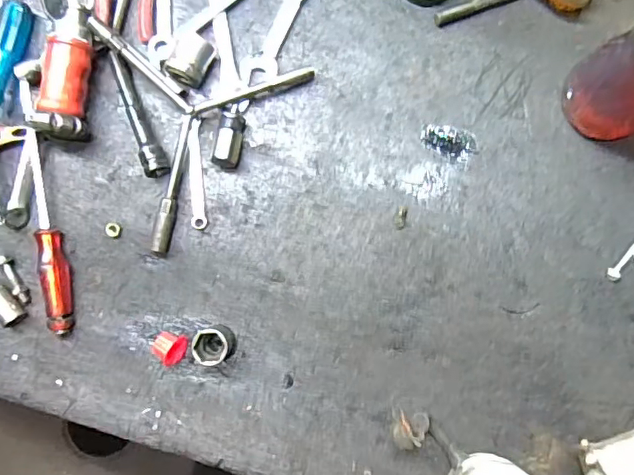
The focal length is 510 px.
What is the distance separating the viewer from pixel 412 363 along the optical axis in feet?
1.567

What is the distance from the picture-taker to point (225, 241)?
48.7cm

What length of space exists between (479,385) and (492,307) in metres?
0.072

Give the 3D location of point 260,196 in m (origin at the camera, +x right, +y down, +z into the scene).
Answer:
(-0.052, -0.040, 0.487)

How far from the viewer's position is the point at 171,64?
1.531 feet

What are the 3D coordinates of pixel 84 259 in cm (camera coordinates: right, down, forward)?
(-22.0, 2.0, 49.5)

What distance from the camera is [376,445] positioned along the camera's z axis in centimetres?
47.4

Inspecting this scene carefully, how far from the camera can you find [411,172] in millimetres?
483

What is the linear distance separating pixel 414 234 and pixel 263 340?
17.3 centimetres

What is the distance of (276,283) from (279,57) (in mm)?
218

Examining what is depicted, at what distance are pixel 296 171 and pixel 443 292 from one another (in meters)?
0.179

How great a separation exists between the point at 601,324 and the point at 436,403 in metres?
0.168

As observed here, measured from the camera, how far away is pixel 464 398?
1.553 feet

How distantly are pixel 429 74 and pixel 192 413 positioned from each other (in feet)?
1.285

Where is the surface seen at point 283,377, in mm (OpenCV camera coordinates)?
(-30, 131, 486)

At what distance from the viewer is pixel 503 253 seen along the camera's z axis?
0.473 meters

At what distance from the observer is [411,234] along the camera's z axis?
47.9 centimetres

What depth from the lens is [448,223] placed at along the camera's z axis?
0.479 m
